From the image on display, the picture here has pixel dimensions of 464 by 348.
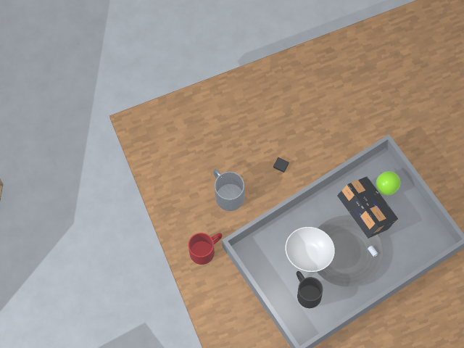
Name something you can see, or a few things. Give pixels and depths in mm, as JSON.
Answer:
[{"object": "plate", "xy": [350, 253], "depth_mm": 4043}]

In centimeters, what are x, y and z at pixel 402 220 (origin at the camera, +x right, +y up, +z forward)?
(50.9, -13.8, 407.8)

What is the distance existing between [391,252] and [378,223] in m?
0.122

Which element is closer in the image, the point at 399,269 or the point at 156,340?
the point at 399,269

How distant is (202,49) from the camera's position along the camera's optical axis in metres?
4.978

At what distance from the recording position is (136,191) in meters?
4.801

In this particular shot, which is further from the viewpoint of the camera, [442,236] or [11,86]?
[11,86]

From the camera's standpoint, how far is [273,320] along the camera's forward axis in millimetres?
3970

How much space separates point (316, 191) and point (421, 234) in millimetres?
339

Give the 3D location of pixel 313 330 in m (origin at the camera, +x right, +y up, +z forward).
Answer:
(0.238, -0.456, 3.971)

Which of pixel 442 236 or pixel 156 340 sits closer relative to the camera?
pixel 442 236

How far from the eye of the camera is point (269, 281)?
158.35 inches

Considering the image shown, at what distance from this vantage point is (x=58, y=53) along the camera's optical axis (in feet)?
16.348

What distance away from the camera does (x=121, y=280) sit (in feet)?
15.399

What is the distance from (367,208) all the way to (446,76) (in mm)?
543

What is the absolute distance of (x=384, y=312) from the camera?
157.01 inches

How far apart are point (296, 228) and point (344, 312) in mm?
293

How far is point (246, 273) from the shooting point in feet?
12.982
